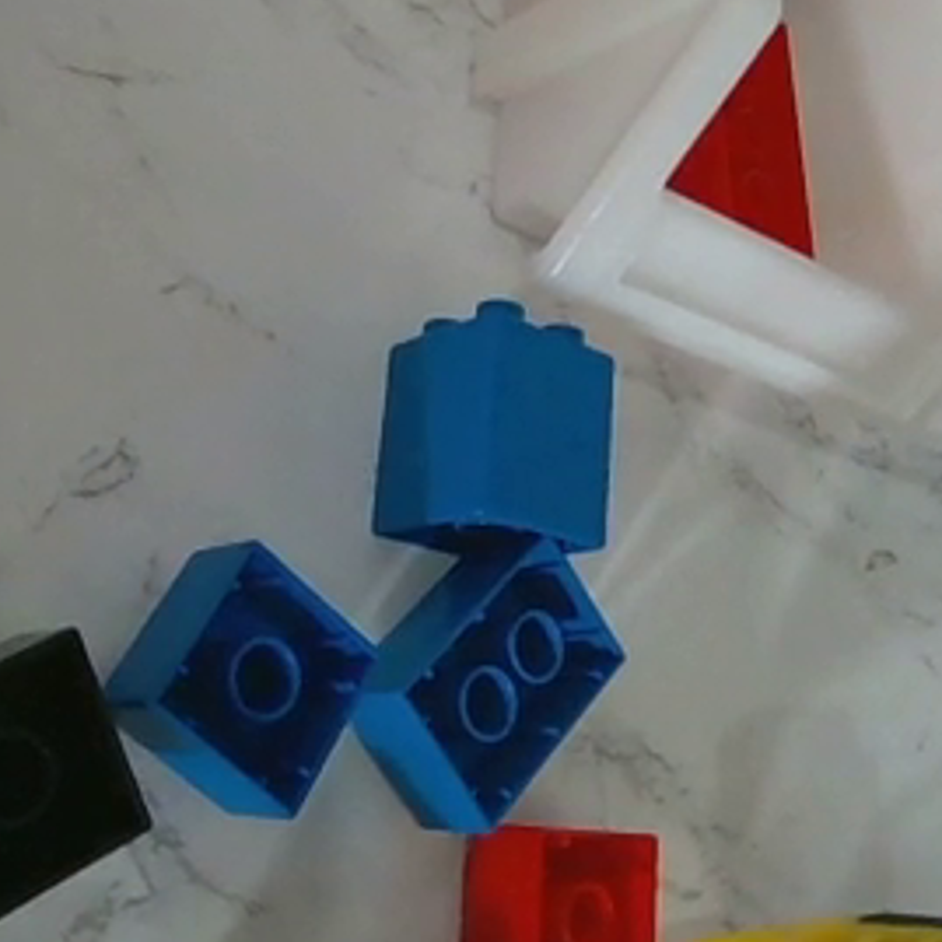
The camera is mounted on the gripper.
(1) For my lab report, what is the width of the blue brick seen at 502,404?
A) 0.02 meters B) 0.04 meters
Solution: B)
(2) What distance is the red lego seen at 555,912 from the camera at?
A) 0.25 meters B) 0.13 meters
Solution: A)
